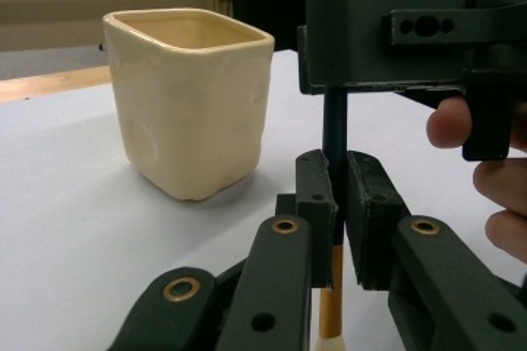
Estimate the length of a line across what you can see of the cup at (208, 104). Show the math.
Actual size ≈ 9.9 cm
Edge pixels: (116, 104), (265, 104)
Size in pixels = 265 - 116 = 149 px
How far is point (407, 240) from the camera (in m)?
0.07
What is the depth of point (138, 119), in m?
0.20
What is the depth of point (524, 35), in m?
0.08
